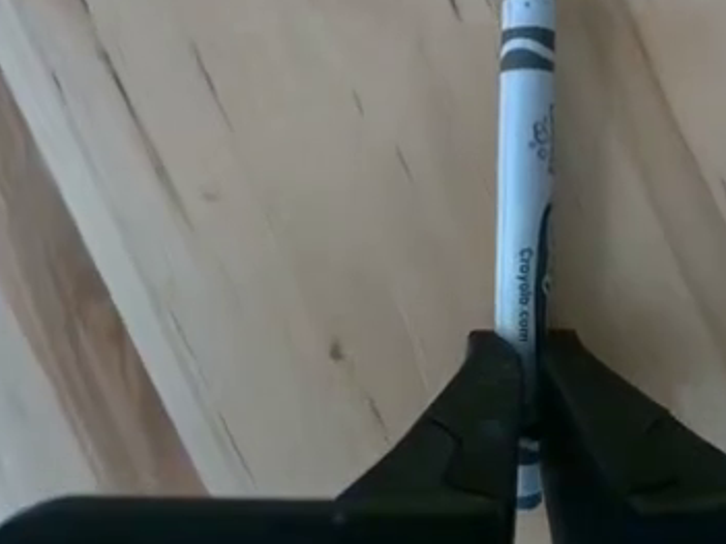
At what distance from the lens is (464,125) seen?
0.103 meters

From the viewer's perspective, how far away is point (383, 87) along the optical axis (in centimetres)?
10.4

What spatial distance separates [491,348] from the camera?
95 mm

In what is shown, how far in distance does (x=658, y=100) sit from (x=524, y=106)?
2.3cm

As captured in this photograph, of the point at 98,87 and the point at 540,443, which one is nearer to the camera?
the point at 540,443

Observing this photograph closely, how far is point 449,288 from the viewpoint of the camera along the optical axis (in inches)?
4.15

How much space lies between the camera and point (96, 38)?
11.2 centimetres

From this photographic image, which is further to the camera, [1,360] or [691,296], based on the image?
[1,360]

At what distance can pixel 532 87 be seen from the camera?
9.1 cm

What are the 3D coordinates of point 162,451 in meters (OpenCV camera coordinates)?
(-0.032, 0.029, 0.116)

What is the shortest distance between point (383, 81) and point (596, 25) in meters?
0.034

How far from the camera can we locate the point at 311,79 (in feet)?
0.348

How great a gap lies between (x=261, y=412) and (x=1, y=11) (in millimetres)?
76

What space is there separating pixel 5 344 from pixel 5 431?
1.5cm

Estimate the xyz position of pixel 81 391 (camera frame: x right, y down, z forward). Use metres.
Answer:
(-0.045, 0.019, 0.118)

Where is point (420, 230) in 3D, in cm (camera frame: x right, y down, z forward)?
(0.9, -0.7, 10.5)

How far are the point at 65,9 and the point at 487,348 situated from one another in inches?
3.33

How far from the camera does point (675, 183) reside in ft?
0.321

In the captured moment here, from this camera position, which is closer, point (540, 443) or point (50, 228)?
point (540, 443)

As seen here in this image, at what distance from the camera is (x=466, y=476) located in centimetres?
6.1

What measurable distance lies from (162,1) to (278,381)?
63 mm
